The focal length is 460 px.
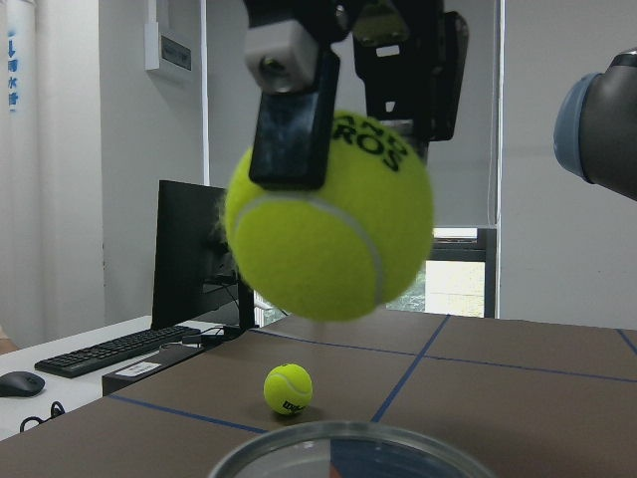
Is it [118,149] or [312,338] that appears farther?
[118,149]

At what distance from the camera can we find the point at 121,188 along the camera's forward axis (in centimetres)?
226.1

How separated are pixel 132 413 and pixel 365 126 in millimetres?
628

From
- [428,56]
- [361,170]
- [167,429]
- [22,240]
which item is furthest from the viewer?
[22,240]

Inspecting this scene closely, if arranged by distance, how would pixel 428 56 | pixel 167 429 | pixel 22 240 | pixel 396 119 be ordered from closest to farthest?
1. pixel 428 56
2. pixel 396 119
3. pixel 167 429
4. pixel 22 240

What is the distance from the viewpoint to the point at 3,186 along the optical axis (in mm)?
2205

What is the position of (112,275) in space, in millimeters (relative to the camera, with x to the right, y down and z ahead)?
(-986, 165, 2215)

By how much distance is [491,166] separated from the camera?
238.7 cm

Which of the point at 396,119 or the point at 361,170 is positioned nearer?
the point at 361,170

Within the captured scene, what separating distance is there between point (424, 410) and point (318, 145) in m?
0.617

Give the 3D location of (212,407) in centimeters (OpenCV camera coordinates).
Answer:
(-15.1, 23.8, 65.9)

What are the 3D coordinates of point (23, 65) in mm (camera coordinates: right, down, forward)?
(-1364, -813, 2124)

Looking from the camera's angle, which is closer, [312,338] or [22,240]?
[312,338]

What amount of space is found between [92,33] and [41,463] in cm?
214.1

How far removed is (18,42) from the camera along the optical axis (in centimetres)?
211.0

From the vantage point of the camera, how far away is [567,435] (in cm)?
58.1

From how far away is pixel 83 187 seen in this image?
2.180m

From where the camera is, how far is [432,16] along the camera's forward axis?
0.167 m

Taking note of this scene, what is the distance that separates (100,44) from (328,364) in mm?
1986

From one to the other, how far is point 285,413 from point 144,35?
234.7 cm

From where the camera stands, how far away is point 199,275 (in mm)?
1104

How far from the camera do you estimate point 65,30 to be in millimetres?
2164

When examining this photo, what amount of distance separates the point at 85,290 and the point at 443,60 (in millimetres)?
2357
